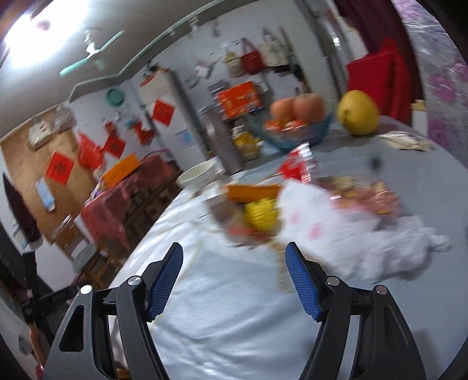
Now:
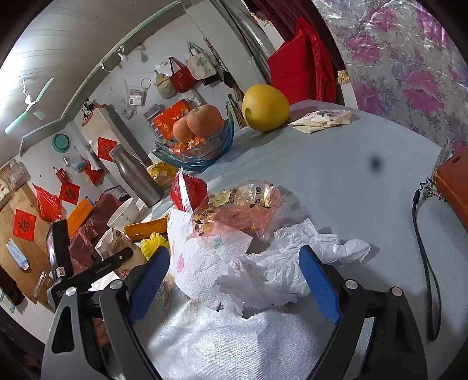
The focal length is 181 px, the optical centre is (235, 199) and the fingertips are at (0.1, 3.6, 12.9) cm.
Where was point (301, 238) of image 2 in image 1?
[416, 226]
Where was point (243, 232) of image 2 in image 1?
[372, 214]
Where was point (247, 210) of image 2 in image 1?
[372, 197]
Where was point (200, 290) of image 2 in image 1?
[337, 257]
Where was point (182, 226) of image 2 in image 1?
[315, 197]
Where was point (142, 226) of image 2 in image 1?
[250, 189]
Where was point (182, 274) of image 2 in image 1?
[318, 242]
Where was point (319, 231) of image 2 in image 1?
[425, 225]
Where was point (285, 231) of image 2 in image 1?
[405, 219]
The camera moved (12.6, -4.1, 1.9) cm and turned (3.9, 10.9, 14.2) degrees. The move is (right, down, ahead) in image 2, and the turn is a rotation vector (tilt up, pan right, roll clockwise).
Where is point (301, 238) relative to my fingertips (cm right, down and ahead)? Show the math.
Match in image 1: (416, 226)
Lens distortion: too large to triangulate
Estimated depth: about 14.7 cm
Right of the camera: about 5.7 cm
Down from the camera: about 3.4 cm
Offset = (right, down, depth) - fingertips = (5.7, 3.4, 14.7) - (0.1, 3.6, 12.9) = (5.6, -0.2, 1.8) cm
Between the fingers? no
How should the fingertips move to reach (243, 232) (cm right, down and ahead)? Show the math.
Match in image 1: (372, 214)
Lens distortion: too large to triangulate
Estimated depth: about 18.6 cm
Right of the camera = (x - centre x) * depth / focal length = (243 - 235) * 18.6 / 181 = 0.8 cm
Down from the camera = (y - centre y) * depth / focal length = (232 - 199) * 18.6 / 181 = 3.4 cm
Offset = (right, down, depth) - fingertips = (0.8, 3.4, 18.6) - (0.1, 3.6, 12.9) = (0.7, -0.2, 5.7) cm
Between the fingers? no
